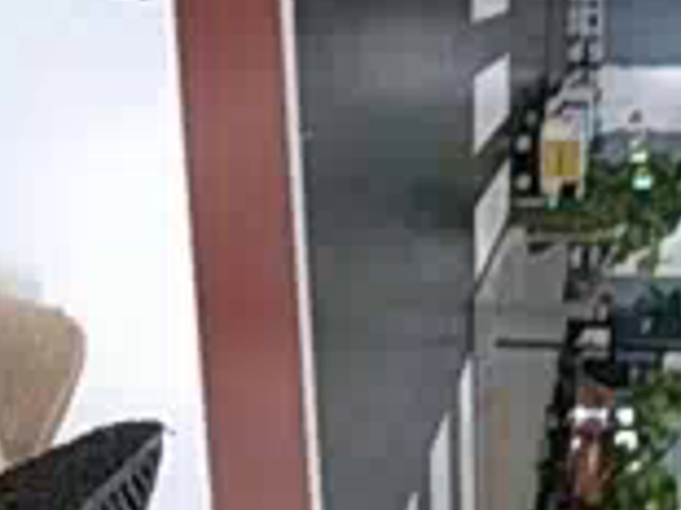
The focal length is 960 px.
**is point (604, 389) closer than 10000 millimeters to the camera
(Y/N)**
N

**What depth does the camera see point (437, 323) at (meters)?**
5.675

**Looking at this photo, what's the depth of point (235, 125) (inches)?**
106.9

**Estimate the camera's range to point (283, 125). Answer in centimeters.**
309.3

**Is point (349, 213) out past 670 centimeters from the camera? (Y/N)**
N

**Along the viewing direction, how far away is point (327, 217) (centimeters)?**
356.8

